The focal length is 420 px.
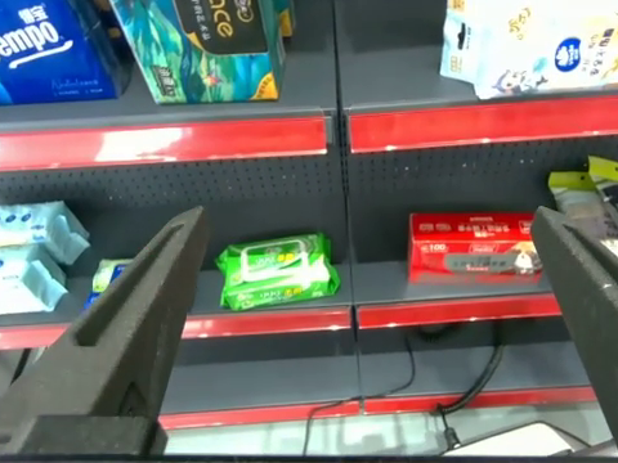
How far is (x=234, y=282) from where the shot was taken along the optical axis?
63.7 cm

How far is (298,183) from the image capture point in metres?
0.809

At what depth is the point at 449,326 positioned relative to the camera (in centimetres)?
93.7

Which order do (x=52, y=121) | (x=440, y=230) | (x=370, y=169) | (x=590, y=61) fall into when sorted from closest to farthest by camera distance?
(x=590, y=61), (x=52, y=121), (x=440, y=230), (x=370, y=169)

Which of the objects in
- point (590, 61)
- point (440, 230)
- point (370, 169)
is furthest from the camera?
point (370, 169)

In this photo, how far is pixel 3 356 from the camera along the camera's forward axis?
1130 mm

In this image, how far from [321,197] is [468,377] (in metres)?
0.501

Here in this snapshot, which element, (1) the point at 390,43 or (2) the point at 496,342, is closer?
(1) the point at 390,43

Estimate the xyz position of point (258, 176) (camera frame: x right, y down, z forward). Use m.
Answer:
(-0.094, -0.105, 0.803)

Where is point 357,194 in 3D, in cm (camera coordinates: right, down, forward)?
(9.6, -7.2, 80.6)

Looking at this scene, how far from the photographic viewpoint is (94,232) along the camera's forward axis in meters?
0.825

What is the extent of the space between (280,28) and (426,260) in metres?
0.376

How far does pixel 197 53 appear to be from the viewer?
387 millimetres

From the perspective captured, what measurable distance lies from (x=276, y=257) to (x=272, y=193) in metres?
0.213

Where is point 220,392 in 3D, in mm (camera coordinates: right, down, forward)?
(-186, 346, 906)

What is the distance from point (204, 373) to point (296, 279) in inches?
17.14

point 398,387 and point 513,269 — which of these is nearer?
point 513,269

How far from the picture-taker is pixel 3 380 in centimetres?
110.0

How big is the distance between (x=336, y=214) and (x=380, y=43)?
0.357m

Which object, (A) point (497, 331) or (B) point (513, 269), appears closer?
(B) point (513, 269)

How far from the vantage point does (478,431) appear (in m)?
0.903

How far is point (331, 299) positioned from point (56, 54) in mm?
458

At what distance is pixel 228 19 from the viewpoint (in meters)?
0.362
